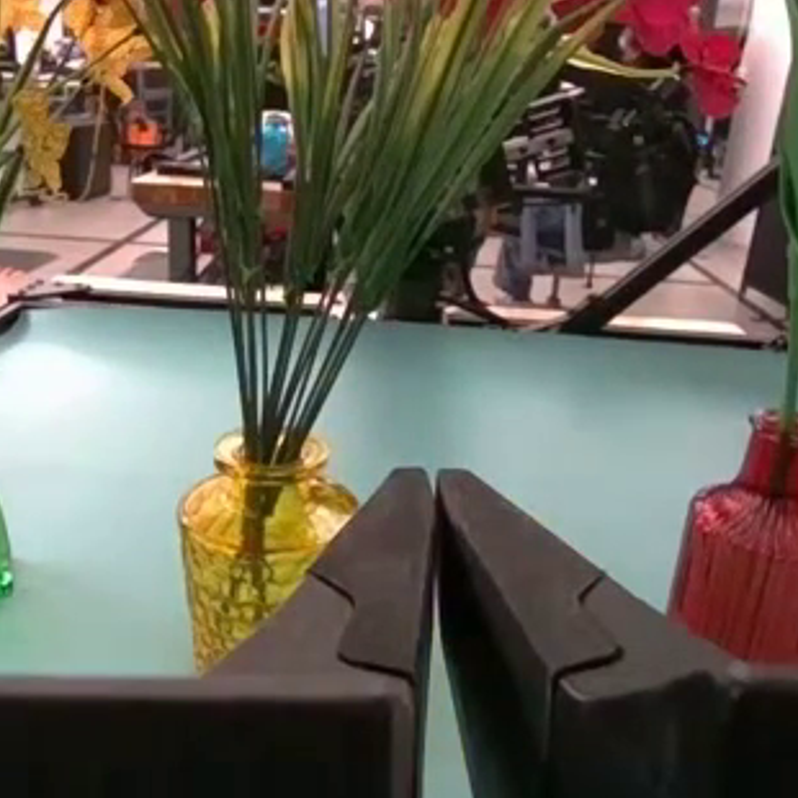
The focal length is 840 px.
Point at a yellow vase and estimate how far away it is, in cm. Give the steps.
Position in the image: (263, 516)
Edge pixels: (188, 603), (315, 440)
Apparent size = sqrt((315 - 188)^2 + (603 - 440)^2) = 207 px
Real size: about 8.3 cm
Depth = focal length * real size / apparent size = 840 * 8.3 / 207 = 33.7 cm
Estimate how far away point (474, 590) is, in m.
0.080
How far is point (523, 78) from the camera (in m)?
0.264
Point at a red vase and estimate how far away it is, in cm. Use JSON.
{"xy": [765, 541], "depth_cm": 30.4}
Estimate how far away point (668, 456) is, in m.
0.566
